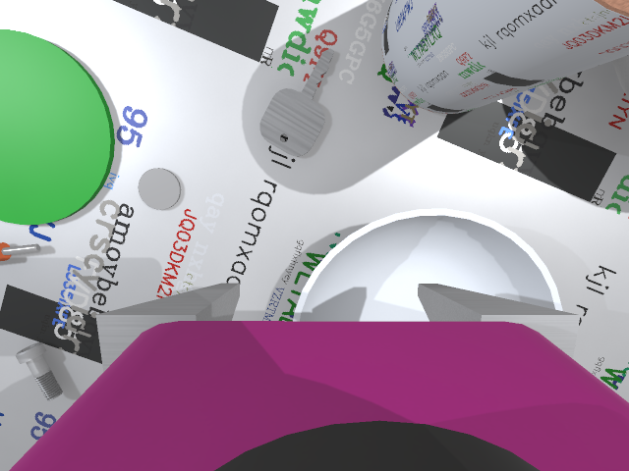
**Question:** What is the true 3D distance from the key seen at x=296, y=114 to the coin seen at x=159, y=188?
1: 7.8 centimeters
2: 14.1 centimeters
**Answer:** 1: 7.8 centimeters

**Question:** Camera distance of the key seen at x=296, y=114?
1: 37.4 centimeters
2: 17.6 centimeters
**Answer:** 2: 17.6 centimeters

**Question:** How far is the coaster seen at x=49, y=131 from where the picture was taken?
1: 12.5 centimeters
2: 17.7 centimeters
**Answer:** 2: 17.7 centimeters

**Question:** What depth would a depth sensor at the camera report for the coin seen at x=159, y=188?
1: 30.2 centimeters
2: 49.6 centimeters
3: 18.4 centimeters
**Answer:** 3: 18.4 centimeters

